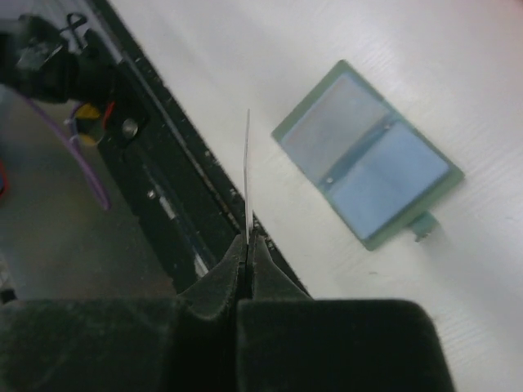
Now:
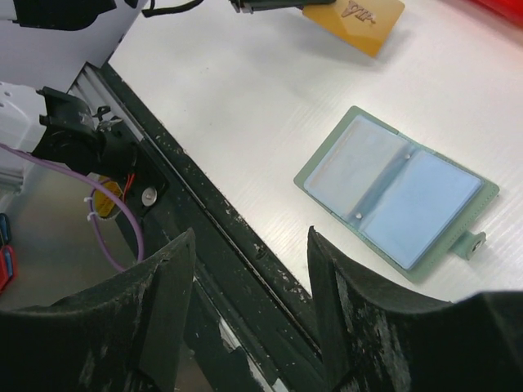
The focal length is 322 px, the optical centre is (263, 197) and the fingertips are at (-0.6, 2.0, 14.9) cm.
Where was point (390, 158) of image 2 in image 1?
[368, 127]
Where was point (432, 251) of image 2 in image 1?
[390, 226]
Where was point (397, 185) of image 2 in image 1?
[370, 158]
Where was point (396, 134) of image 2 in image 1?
[380, 101]
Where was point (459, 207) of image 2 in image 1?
[423, 190]
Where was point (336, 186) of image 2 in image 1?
[310, 148]
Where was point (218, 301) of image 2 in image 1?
[195, 239]
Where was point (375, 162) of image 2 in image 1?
[353, 129]
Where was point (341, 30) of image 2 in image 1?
out of view
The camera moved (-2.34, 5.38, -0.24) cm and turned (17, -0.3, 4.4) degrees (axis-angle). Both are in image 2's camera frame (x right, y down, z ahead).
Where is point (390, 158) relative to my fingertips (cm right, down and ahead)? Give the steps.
Match in image 1: (368, 127)
Lens distortion: small
Corrected for the turn = (368, 127) rotated by (-17, 0.3, -4.4) degrees = (366, 216)
Parallax in y = 216 − 158 = 58 px
Pixels from centre = 216 − 197 = 19 px
Depth = (focal length × move down − pixels from centre × move ahead) ÷ parallax = (322 × 5.38 − 19 × (-0.24)) ÷ 58 = (1732.36 − (-4.56)) ÷ 58 = 1736.92 ÷ 58 = 29.9 cm
Right of the camera = (x − centre x) × depth ÷ focal length = (390 − 263) × 29.9 ÷ 322 = 11.8 cm
Down from the camera = (y − centre y) × depth ÷ focal length = (158 − 197) × 29.9 ÷ 322 = -3.6 cm
From the fingertips = (right, down, depth) − fingertips = (11.8, -3.6, 29.9) − (-0.6, 2.0, 14.9) = (12.4, -5.6, 15.0) cm
Would the fingertips close on that exact spot? no
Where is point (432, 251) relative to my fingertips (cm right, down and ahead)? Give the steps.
Match in image 1: (390, 226)
Lens distortion: small
Corrected for the turn = (390, 226) rotated by (-17, 0.3, -4.4) degrees = (407, 317)
Parallax in y = 317 − 251 = 66 px
Pixels from centre = 317 − 197 = 120 px
Depth = (focal length × move down − pixels from centre × move ahead) ÷ parallax = (322 × 5.38 − 120 × (-0.24)) ÷ 66 = (1732.36 − (-28.8)) ÷ 66 = 1761.16 ÷ 66 = 26.7 cm
Right of the camera ≈ 14.2 cm
Down from the camera ≈ 4.5 cm
From the fingertips = (right, down, depth) − fingertips = (14.2, 4.5, 26.7) − (-0.6, 2.0, 14.9) = (14.8, 2.5, 11.8) cm
Would the fingertips close on that exact spot? no
